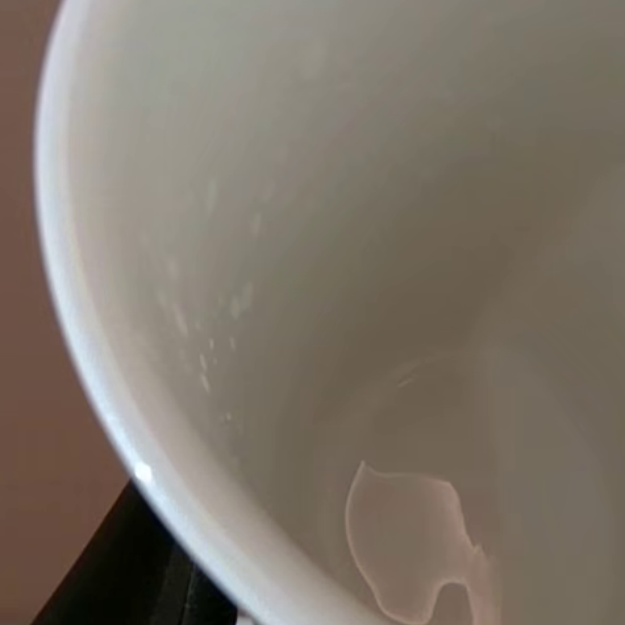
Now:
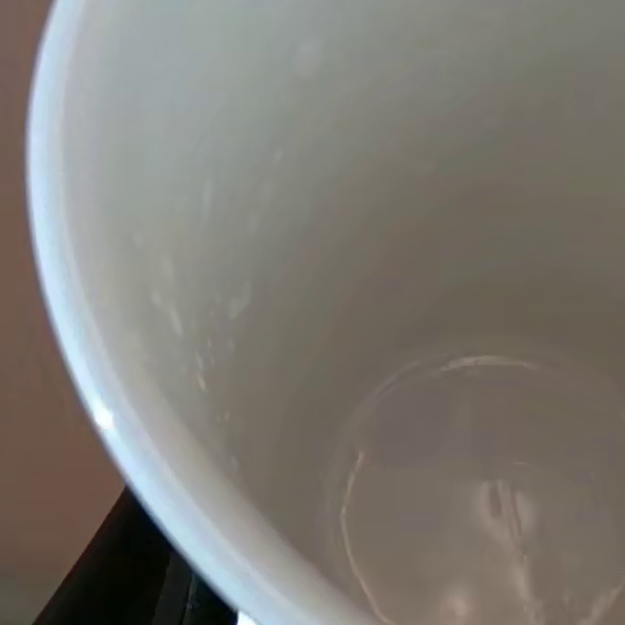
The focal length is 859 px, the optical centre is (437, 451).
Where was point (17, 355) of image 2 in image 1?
out of view
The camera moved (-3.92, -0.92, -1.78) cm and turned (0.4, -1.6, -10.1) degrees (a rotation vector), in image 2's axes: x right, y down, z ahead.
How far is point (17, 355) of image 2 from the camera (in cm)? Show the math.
Same point in image 1: out of view, so can't triangulate
Depth by eye ~ 35.9 cm
